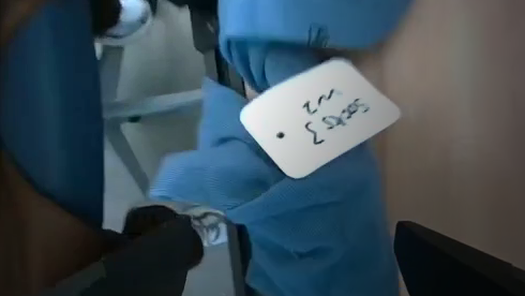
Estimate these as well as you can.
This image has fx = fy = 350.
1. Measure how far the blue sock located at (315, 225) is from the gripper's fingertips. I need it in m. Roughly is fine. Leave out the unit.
0.01
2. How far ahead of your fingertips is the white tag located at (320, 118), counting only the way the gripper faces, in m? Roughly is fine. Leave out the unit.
0.02
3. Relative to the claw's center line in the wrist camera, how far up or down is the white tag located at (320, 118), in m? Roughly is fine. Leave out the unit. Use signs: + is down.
-0.03
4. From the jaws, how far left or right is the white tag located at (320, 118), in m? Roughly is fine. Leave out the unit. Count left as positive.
-0.01
